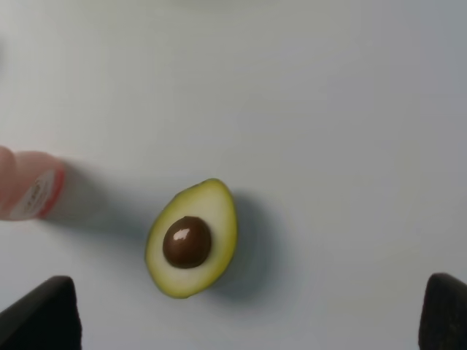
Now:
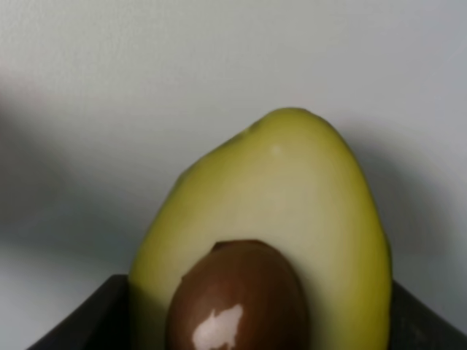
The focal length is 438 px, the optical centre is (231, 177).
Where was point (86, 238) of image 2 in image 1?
[107, 225]
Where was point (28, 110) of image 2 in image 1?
[91, 173]
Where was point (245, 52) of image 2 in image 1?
[174, 153]
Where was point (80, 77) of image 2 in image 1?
[113, 161]
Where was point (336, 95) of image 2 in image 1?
[205, 168]
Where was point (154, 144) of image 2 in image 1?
[139, 186]
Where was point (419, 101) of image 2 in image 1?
[232, 170]
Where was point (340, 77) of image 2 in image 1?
[206, 162]
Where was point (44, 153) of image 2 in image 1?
[94, 190]
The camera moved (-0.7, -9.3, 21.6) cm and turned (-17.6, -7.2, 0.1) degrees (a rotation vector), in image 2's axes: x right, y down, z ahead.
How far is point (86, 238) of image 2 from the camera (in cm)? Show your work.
In image 1: (107, 225)
Lens distortion: small
With the camera's turn undone = (107, 225) rotated by (17.6, 7.2, -0.1) degrees = (164, 90)
Disparity in y = 90 - 238 = -148 px
Pixels from centre = 90 - 177 = -87 px
Depth = (focal length * move down - pixels from centre * move ahead) / disparity = (438 * (-9.3) - (-87) * 21.6) / (-148) = (-4073.4 - (-1879.2)) / (-148) = -2194.2 / (-148) = 14.8 cm
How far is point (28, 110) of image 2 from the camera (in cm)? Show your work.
In image 1: (91, 173)
Lens distortion: small
With the camera's turn undone = (91, 173) rotated by (17.6, 7.2, -0.1) degrees = (144, 36)
Disparity in x = 144 - 28 = 116 px
Pixels from centre = 144 - 231 = -87 px
Depth = (focal length * move right - pixels from centre * move ahead) / disparity = (438 * (-0.7) - (-87) * 21.6) / 116 = (-306.6 - (-1879.2)) / 116 = 1572.6 / 116 = 13.6 cm
